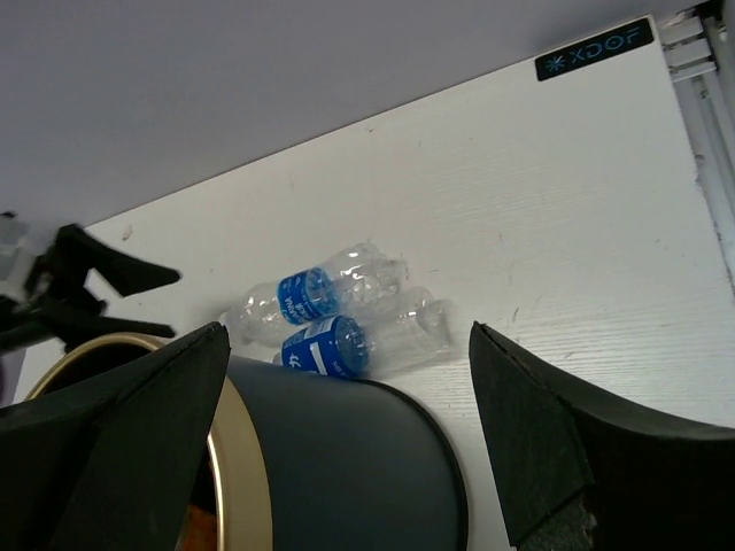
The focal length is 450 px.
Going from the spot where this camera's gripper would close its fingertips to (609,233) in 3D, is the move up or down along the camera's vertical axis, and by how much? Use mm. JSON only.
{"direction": "up", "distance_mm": 61}

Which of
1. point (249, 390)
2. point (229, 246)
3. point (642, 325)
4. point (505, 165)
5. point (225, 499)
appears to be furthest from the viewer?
point (229, 246)

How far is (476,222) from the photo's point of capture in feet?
1.55

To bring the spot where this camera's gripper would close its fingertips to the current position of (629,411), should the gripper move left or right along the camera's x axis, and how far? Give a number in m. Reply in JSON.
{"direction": "right", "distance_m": 0.053}

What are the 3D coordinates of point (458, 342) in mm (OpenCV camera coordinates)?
(89, 59, 442)

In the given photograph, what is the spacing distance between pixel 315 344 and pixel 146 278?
0.22m

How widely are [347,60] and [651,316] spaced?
0.41m

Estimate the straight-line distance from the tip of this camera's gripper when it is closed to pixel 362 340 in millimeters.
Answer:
326

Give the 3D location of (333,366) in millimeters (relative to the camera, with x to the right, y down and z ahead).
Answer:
(-34, 83, 442)

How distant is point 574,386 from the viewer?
0.10 metres

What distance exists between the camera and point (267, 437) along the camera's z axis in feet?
0.70

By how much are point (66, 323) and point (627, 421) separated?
0.45 metres

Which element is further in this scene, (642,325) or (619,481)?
(642,325)

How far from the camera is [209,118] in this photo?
60.2 centimetres

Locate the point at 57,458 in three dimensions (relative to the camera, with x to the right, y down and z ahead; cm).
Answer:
(-4.3, 2.5, 6.2)

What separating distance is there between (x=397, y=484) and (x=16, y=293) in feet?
1.23

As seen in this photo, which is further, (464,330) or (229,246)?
(229,246)

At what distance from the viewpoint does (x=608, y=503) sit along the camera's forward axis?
0.07 m

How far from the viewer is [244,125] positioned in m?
0.61

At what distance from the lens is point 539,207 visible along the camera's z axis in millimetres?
444

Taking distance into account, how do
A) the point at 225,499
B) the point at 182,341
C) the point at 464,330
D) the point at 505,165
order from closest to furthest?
the point at 182,341 < the point at 225,499 < the point at 464,330 < the point at 505,165

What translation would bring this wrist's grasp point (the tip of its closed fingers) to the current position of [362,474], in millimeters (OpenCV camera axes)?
(3, 99, 121)

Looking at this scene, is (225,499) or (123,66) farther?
(123,66)

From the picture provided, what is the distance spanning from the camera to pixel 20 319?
1.411ft

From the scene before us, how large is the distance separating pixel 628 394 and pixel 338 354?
0.25 meters

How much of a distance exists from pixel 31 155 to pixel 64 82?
0.683 ft

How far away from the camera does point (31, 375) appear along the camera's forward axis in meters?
0.83
